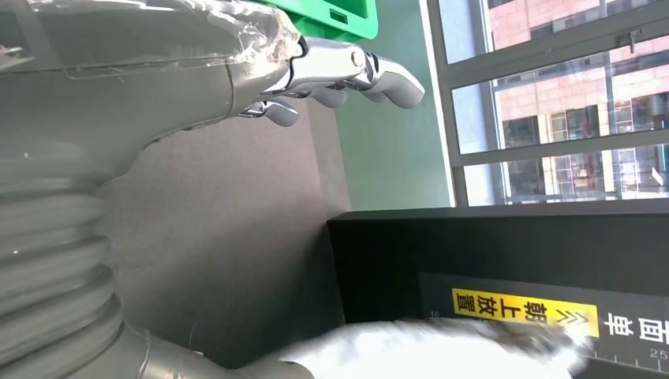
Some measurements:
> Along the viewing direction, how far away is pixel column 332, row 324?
32.3 centimetres
